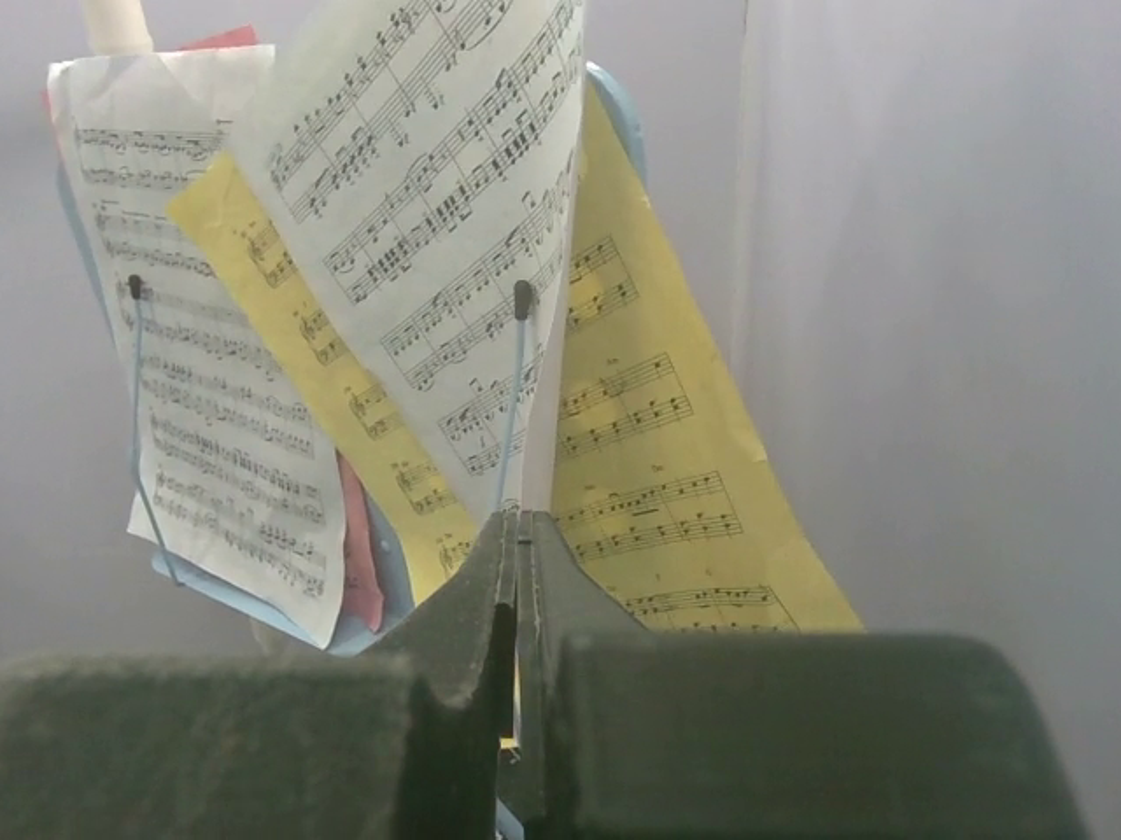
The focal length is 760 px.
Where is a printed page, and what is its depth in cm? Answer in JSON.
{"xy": [242, 485], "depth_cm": 44.0}
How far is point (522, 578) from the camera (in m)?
0.105
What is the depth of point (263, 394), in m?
0.397
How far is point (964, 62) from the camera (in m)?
0.308
